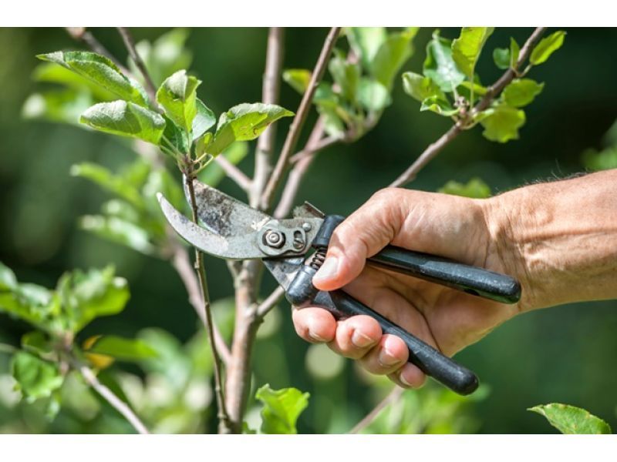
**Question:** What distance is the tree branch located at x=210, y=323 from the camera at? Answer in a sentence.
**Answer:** The camera is 741 millimeters from the tree branch located at x=210, y=323.

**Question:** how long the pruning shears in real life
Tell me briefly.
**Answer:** 215 millimeters.

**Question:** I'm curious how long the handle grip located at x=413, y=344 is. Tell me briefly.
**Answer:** Probably 102 millimeters.

